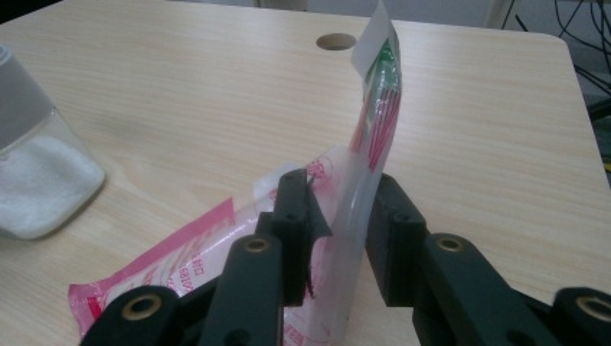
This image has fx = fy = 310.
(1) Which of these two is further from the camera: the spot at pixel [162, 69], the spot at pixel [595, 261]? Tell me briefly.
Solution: Looks like the spot at pixel [162, 69].
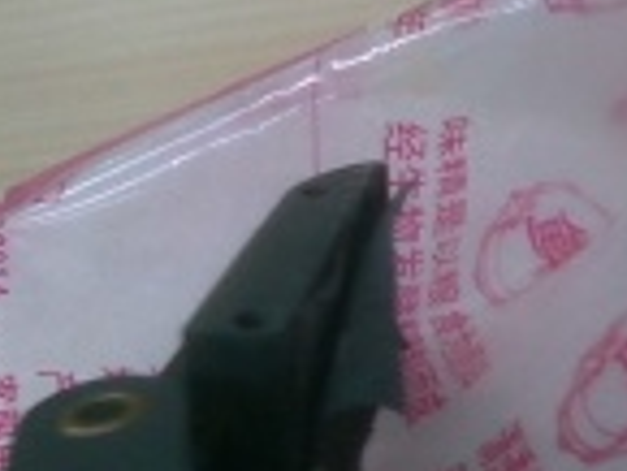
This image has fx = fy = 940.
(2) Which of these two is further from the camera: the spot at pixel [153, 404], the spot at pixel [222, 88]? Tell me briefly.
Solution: Looks like the spot at pixel [222, 88].
